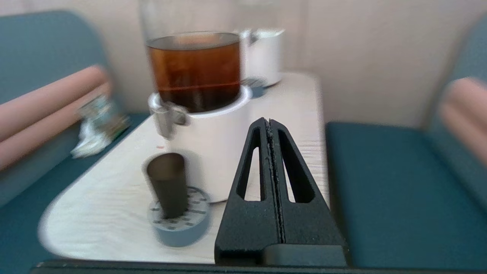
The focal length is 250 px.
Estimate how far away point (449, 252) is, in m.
0.733
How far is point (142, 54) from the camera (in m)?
1.553
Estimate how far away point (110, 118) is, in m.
1.403
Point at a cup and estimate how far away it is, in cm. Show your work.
Position in the image: (164, 168)
Edges: (164, 153), (169, 218)
Size in the image = √((169 - 164)² + (218 - 153)²) = 65 px
Actual size ≈ 12.7 cm
Depth = focal length · actual size / size in the image = 250 · 12.7 / 65 = 48.8 cm
